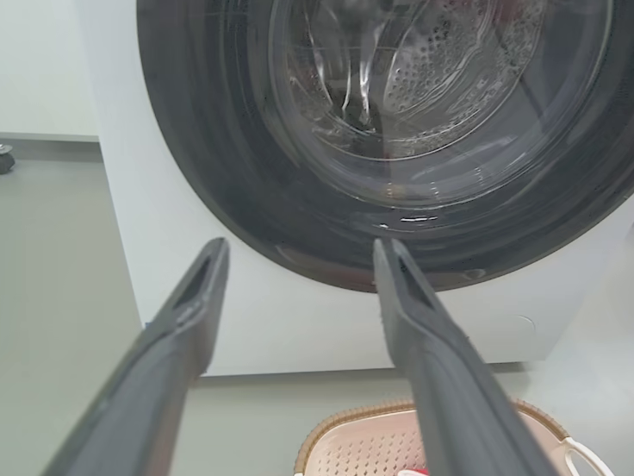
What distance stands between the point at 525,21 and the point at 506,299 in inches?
13.76

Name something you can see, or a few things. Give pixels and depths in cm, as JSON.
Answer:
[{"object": "basket", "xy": [349, 461], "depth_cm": 48.8}]

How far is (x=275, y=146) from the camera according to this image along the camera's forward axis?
0.400m

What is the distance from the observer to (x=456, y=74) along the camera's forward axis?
426 millimetres

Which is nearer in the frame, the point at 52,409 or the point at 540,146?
the point at 540,146

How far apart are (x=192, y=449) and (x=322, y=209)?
1.238 ft

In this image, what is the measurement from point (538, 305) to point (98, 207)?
90.1cm

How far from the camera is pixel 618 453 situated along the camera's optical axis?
0.655 metres

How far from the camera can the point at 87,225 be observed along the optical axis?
0.891 meters

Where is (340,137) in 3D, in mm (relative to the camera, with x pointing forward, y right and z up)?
(436, 25, 103)

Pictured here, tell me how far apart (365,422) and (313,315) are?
146mm

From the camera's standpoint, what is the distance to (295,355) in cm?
61.2

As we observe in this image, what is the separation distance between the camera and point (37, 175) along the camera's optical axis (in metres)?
1.028

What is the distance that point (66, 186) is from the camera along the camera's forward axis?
1.000m

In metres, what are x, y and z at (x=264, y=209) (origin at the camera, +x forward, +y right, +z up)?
(0.414, -0.051, 0.028)

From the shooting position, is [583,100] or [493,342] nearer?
[583,100]

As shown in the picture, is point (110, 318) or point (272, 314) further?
point (110, 318)

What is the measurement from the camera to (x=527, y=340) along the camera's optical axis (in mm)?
659
